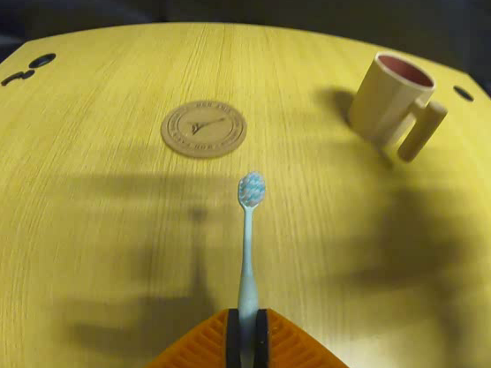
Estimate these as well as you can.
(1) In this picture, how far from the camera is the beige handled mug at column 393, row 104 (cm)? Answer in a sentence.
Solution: From where the picture was taken, the beige handled mug at column 393, row 104 is about 25.4 cm away.
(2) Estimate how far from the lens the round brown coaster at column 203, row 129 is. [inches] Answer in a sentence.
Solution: The camera sees the round brown coaster at column 203, row 129 at a depth of 11.2 in.
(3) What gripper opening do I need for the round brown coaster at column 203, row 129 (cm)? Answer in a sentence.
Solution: The round brown coaster at column 203, row 129 is roughly 9.1 cm across.
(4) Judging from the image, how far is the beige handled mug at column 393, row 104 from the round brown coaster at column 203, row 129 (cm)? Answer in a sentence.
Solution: A straight line from the beige handled mug at column 393, row 104 to the round brown coaster at column 203, row 129 would be 20.2 cm long.
